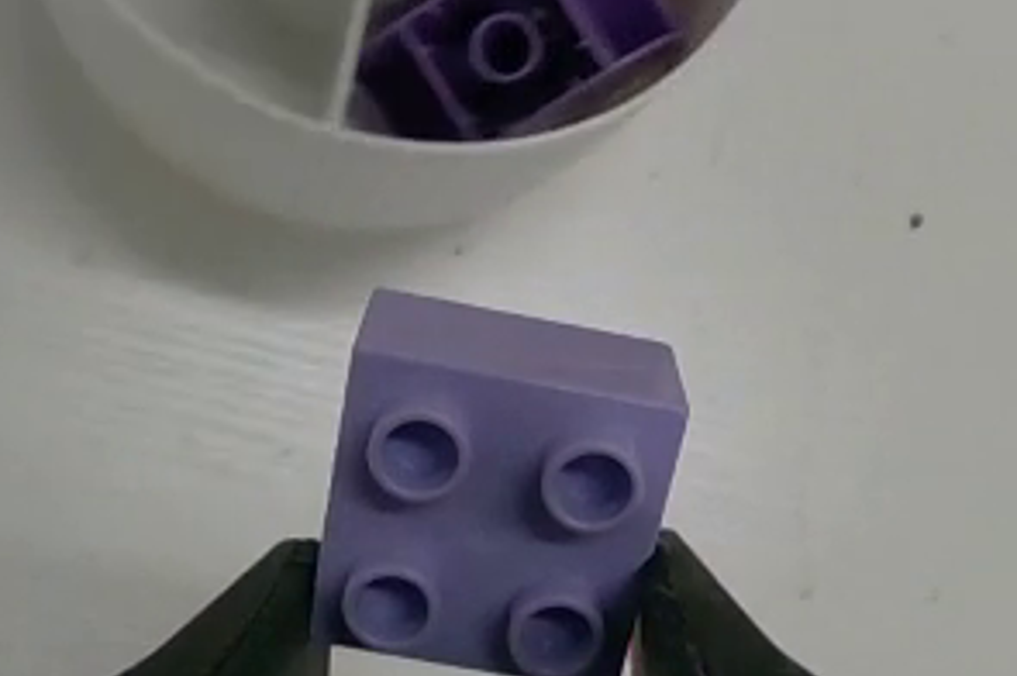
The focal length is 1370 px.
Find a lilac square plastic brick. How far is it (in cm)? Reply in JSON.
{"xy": [508, 456], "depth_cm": 12.5}
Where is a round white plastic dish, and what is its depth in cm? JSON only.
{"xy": [163, 70], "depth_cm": 23.3}
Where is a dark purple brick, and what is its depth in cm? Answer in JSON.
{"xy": [518, 36], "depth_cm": 27.0}
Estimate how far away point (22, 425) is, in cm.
30.1
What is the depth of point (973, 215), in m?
0.375
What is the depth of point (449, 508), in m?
0.127
